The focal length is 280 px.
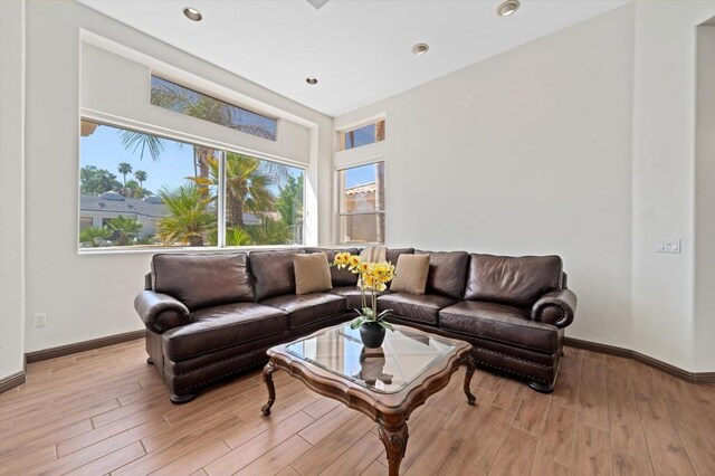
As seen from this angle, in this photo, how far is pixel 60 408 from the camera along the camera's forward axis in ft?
5.90

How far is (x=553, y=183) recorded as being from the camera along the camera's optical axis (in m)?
2.95

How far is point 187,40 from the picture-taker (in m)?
3.07

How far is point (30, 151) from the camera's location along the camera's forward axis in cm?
239

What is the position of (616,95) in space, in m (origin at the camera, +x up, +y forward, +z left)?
(1.32, 2.63, -2.40)

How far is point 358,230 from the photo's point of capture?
486 centimetres

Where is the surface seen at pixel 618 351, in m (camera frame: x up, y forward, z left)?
(-1.04, 2.60, -2.40)

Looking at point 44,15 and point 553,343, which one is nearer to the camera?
point 553,343

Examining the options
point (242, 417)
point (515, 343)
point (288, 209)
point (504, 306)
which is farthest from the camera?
point (288, 209)

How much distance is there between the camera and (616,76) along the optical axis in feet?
8.63

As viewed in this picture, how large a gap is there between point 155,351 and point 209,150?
2.59 metres

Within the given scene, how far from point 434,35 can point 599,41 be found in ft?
5.08

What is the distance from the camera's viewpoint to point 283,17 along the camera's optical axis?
2738 mm

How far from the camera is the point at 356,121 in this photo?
4.75m

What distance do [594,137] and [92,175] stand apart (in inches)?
196

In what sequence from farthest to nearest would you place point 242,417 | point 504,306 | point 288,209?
point 288,209
point 504,306
point 242,417

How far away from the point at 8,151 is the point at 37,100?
69 centimetres

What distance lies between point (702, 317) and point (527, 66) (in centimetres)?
278

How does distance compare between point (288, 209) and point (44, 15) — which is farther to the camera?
point (288, 209)

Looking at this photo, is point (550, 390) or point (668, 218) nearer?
point (550, 390)

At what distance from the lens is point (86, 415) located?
1737 mm

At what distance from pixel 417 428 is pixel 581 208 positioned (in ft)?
8.57

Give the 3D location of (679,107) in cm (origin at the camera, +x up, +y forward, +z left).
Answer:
(106, 230, -262)
